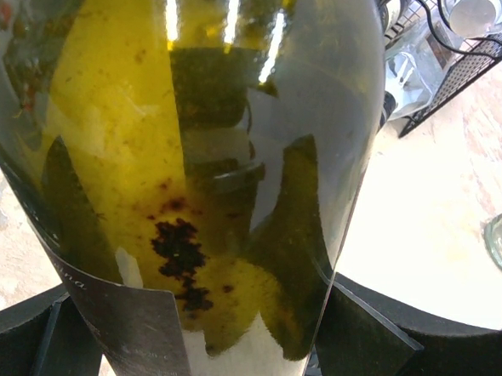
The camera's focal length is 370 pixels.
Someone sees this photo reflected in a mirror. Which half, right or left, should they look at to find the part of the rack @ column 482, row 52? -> left
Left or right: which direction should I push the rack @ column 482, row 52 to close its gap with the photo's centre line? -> left
